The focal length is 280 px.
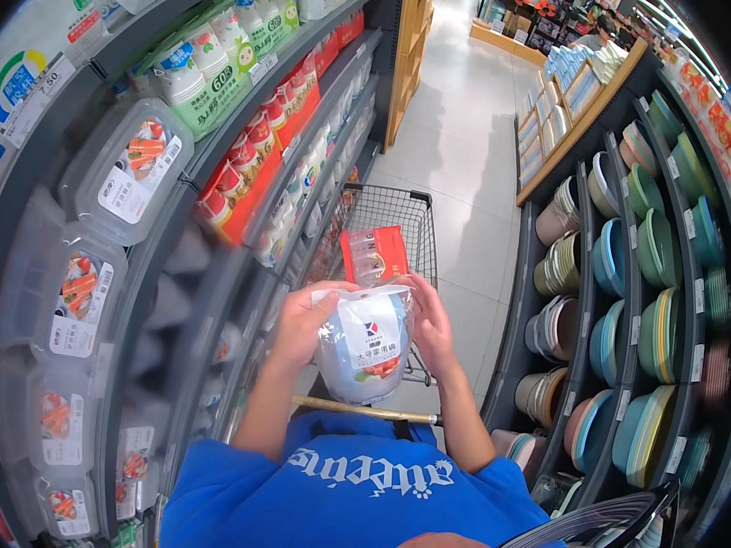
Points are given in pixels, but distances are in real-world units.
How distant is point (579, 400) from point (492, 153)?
6.924ft

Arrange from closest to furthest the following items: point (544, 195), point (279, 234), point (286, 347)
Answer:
point (286, 347) < point (279, 234) < point (544, 195)

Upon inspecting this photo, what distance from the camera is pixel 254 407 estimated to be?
1.173 feet

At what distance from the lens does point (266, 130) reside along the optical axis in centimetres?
58.3

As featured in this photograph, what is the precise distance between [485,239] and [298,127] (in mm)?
1557

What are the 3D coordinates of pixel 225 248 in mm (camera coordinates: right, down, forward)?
(-360, -70, 662)

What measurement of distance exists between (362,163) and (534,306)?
1.474 metres

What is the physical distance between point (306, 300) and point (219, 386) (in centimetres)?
70.6

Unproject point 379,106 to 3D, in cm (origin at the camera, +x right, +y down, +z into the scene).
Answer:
(9.9, -105.7, 155.3)

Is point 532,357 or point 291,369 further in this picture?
point 532,357

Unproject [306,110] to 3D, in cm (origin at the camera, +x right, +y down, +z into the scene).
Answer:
(-17.2, -50.5, 74.5)

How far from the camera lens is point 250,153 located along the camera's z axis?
0.569 meters

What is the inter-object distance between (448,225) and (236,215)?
1.593 metres

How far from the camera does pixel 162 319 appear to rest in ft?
1.732

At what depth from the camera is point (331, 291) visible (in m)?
0.354

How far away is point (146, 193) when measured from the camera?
31.9 centimetres

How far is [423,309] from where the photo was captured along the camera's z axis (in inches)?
17.67

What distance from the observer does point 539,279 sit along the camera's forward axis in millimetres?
1508

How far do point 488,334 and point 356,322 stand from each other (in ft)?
5.354

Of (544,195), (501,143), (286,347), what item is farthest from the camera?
(501,143)

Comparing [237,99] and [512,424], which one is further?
[512,424]

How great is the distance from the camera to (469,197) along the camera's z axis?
1952 mm

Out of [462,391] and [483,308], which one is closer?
[462,391]
